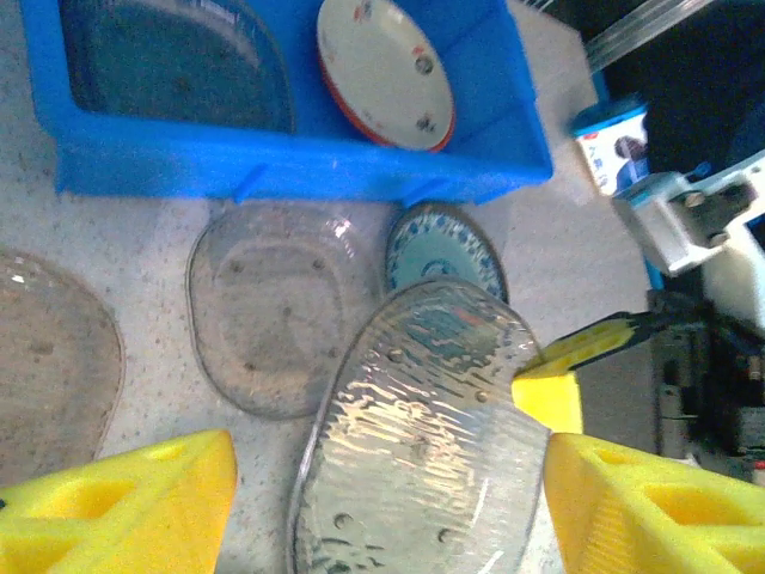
Q: Should the robot shift its gripper right or left to make more space between the gripper and the smoky plate @ (179, 60)? Return JSON.
A: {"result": "right"}
Q: Horizontal direction for moving the cream plate @ (383, 72) to the smoky plate @ (179, 60)? (left/right)
Return JSON.
A: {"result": "left"}
Q: Avoiding the cream plate @ (383, 72): gripper up or down in frame? Return JSON.
A: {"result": "down"}
